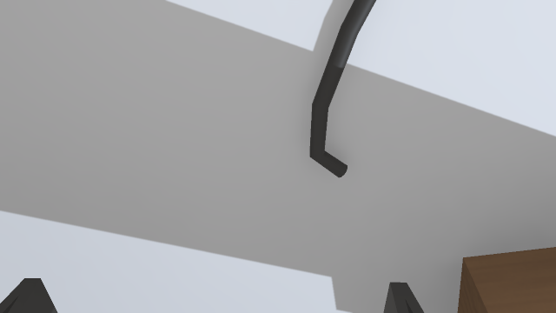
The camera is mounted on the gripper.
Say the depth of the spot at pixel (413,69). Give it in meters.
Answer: 0.091
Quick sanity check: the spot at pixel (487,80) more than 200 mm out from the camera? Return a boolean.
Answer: false
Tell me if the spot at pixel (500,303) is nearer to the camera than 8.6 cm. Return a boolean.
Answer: false
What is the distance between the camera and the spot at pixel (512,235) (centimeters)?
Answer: 11.8
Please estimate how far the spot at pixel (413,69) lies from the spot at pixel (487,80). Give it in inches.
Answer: 0.6
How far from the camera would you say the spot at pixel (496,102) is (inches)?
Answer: 3.8
